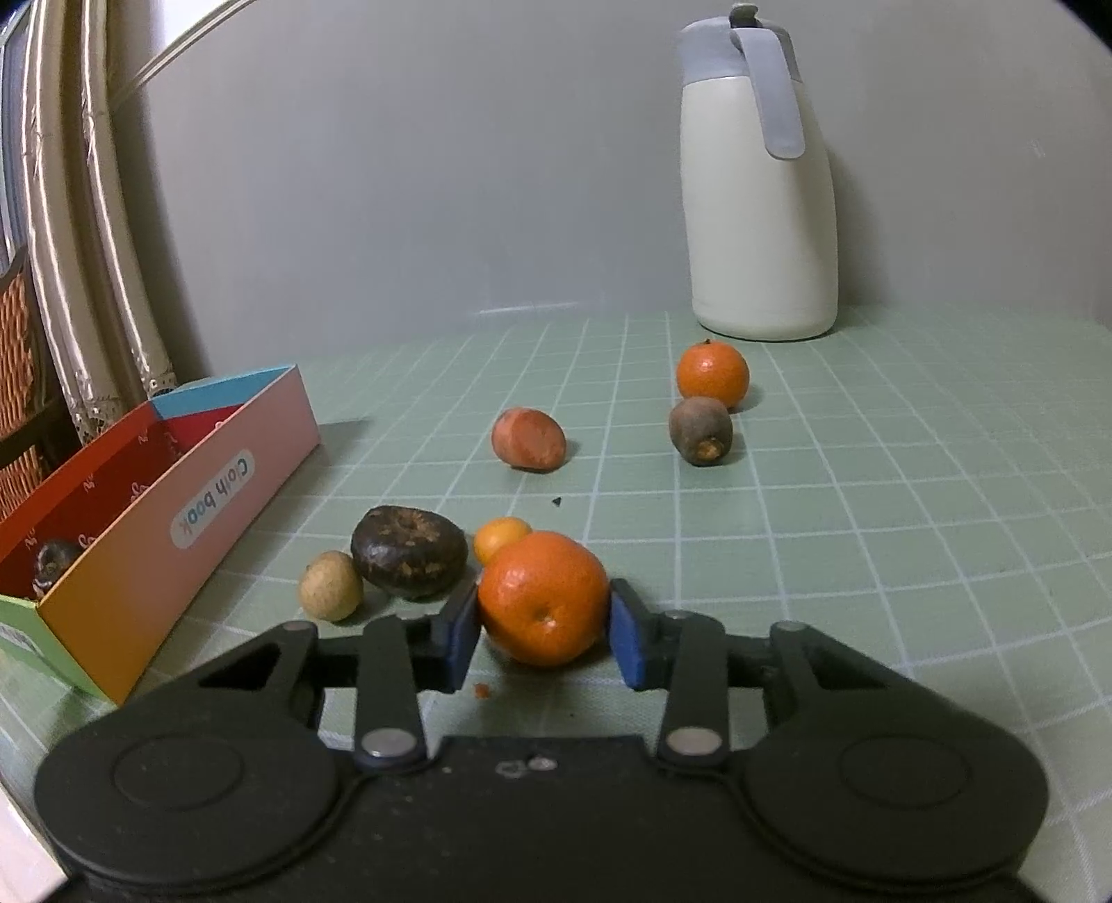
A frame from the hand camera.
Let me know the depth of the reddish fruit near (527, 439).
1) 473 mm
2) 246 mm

2

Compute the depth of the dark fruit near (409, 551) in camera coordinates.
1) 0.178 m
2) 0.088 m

1

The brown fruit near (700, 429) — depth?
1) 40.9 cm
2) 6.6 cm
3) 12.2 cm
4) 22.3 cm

4

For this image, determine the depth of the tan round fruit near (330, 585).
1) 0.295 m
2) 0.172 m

2

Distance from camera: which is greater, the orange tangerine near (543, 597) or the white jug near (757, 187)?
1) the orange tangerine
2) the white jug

2

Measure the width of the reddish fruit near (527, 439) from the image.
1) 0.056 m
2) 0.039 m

2

